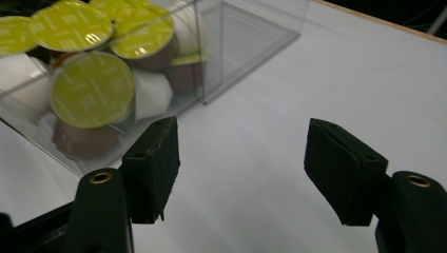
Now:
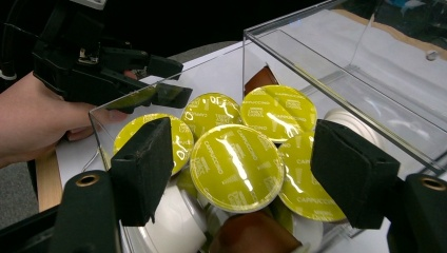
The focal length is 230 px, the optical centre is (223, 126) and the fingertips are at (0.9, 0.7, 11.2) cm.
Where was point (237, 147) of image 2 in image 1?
[72, 17]
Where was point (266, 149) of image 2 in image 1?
[98, 18]
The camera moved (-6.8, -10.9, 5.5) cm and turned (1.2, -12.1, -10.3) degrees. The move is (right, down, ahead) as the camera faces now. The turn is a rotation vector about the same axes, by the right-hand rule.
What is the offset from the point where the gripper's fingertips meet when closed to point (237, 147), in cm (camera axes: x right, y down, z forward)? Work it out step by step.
In image 1: (72, 17)
Lens distortion: small
Without the rotation = (72, 17) rotated by (-1.2, 12.1, 10.3) degrees = (153, 14)
Shift in y = 14 - 147 = -133 px
Pixels from centre = 14 - 126 = -112 px
Depth = (focal length * move down - pixels from centre * move ahead) / shift = (230 * (-10.9) - (-112) * 5.5) / (-133) = (-2507 - (-616)) / (-133) = -1891 / (-133) = 14.2 cm
Right of the camera = (x - centre x) * depth / focal length = (237 - 223) * 14.2 / 230 = 0.9 cm
Down from the camera = (y - centre y) * depth / focal length = (147 - 126) * 14.2 / 230 = 1.3 cm
From the fingertips = (right, down, depth) - fingertips = (0.9, 1.3, 14.2) - (0.9, 0.7, 11.2) = (0.0, 0.6, 3.0) cm
Would closing now pinch that exact spot? no
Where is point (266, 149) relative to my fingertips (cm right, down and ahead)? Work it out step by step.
In image 1: (98, 18)
Lens distortion: small
Without the rotation = (98, 18) rotated by (-1.2, 12.1, 10.3) degrees = (174, 17)
Shift in y = 17 - 149 = -132 px
Pixels from centre = 17 - 126 = -109 px
Depth = (focal length * move down - pixels from centre * move ahead) / shift = (230 * (-10.9) - (-109) * 5.5) / (-132) = (-2507 - (-599.5)) / (-132) = -1907.5 / (-132) = 14.5 cm
Right of the camera = (x - centre x) * depth / focal length = (266 - 223) * 14.5 / 230 = 2.7 cm
Down from the camera = (y - centre y) * depth / focal length = (149 - 126) * 14.5 / 230 = 1.4 cm
From the fingertips = (right, down, depth) - fingertips = (2.7, 1.4, 14.5) - (0.9, 0.7, 11.2) = (1.8, 0.7, 3.3) cm
Would closing now pinch that exact spot? no
